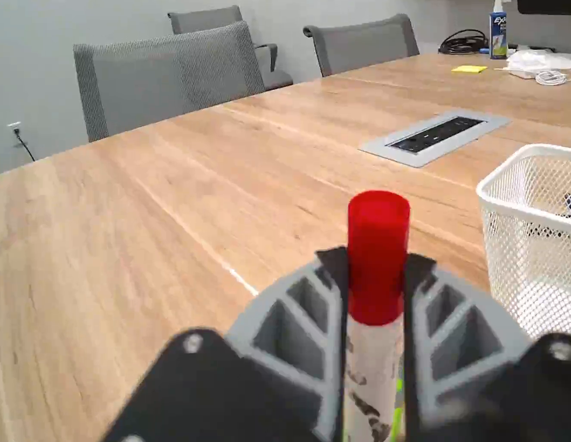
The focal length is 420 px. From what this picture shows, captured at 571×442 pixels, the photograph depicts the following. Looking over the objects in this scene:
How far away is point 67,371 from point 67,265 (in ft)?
0.506

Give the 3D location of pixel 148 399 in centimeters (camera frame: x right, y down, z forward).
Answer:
(-2.3, 3.0, 7.5)

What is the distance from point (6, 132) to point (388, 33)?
2.053 meters

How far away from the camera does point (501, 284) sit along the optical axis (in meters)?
0.241

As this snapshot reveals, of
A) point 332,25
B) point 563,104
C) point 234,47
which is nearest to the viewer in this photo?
point 563,104

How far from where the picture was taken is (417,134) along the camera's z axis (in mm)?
623

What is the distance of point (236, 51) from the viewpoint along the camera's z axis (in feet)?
3.631

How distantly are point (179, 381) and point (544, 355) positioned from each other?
6.5 centimetres

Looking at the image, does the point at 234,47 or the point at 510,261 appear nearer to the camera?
the point at 510,261

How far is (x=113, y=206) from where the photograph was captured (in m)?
0.561

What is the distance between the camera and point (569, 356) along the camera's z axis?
0.227 ft

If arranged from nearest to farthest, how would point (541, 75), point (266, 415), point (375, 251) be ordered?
point (266, 415)
point (375, 251)
point (541, 75)

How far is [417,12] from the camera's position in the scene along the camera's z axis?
1520 millimetres

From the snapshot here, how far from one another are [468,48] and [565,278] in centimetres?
133.2

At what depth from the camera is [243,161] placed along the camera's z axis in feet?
2.056

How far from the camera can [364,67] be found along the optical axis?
1.181 meters

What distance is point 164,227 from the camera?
1.600ft

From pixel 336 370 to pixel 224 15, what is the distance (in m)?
2.742

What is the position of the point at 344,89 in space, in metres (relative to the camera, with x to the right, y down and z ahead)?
(0.132, -0.308, 0.961)

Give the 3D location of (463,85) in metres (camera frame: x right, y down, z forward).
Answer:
(0.398, -0.303, 0.869)

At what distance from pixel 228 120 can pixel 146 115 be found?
346mm

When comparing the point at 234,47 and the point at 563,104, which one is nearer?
the point at 563,104

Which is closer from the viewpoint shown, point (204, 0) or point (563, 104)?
point (563, 104)
